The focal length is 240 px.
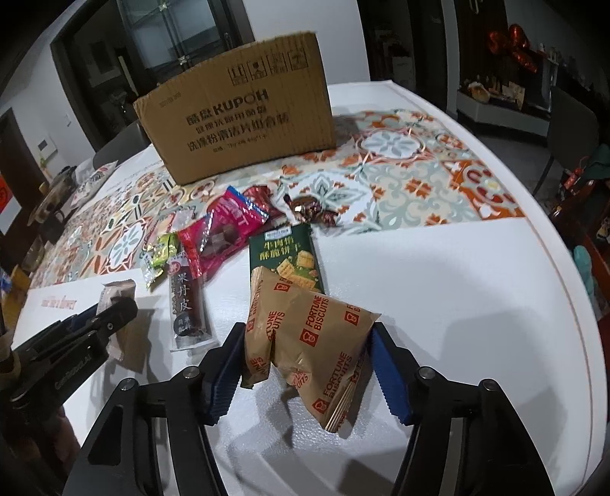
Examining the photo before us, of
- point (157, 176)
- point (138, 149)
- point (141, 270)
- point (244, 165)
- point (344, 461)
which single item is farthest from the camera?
point (138, 149)

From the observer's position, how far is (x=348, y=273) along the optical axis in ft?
0.519

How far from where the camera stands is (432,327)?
12.4 cm

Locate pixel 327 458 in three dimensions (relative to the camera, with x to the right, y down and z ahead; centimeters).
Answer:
(1.0, 10.4, 9.3)

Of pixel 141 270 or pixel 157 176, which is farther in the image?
pixel 157 176

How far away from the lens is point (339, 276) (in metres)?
0.158

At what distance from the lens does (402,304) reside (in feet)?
0.449

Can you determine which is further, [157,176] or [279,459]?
[157,176]

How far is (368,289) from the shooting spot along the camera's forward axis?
0.486ft

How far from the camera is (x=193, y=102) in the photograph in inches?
7.68

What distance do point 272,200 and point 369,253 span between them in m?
0.112

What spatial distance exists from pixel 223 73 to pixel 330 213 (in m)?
0.190

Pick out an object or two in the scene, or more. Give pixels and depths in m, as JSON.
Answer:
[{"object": "crumpled tan biscuit bag", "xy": [305, 336], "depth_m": 0.092}]

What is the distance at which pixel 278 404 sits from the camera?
0.381 ft

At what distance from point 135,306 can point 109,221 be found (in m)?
0.318

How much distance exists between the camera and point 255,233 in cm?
18.6

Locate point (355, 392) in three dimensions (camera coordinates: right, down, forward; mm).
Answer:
(25, 70, 112)

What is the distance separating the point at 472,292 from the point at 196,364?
0.194 m
